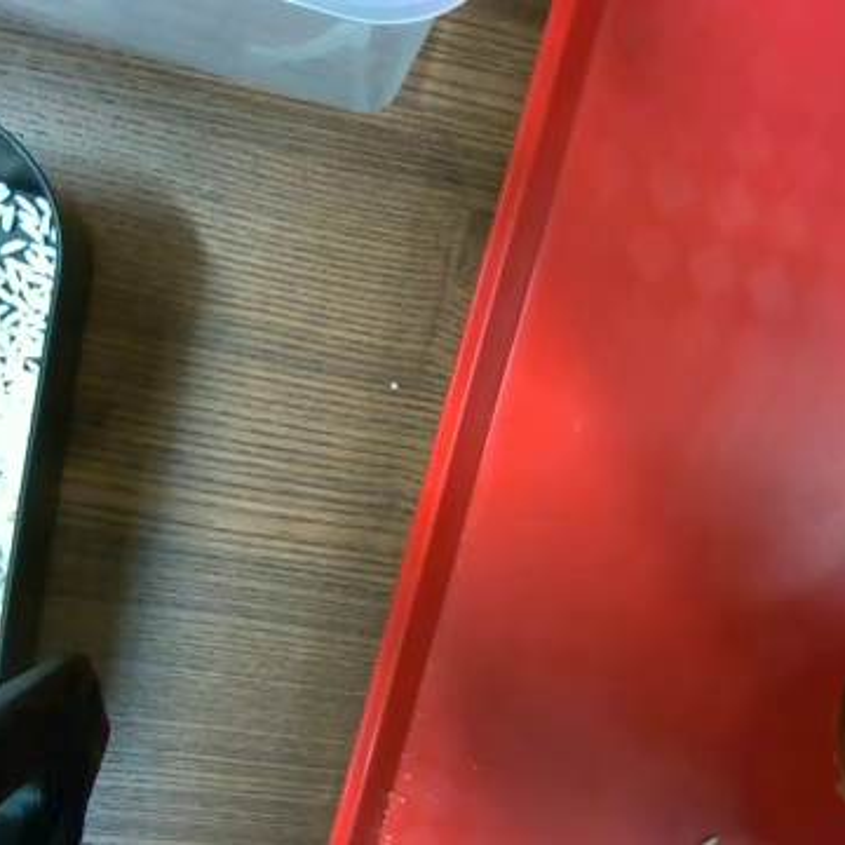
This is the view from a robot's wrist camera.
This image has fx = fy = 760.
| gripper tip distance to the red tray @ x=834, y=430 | 16 cm |
